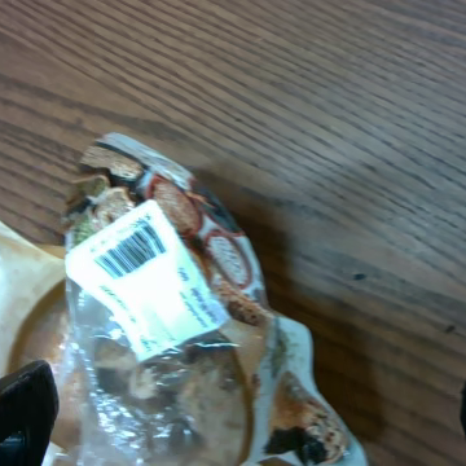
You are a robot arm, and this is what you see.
The label at (132, 266) — how much sideways and how much up or down to line up in centimeters? Just the number. Use signs: + is right and down.
Answer: (-3.9, -0.6)
My fingers vs the packet at (196, 360): how far apart, left to right in centimeters? Just the number. Count right as positive.
Answer: -2.0
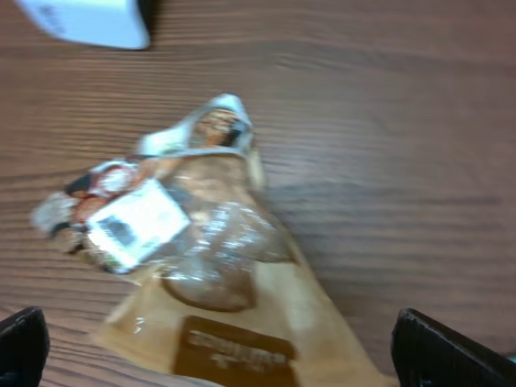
My fingers vs the label at (141, 220): how far apart, left to right in centimeters? Just the number. Positive means right.
Answer: -4.7
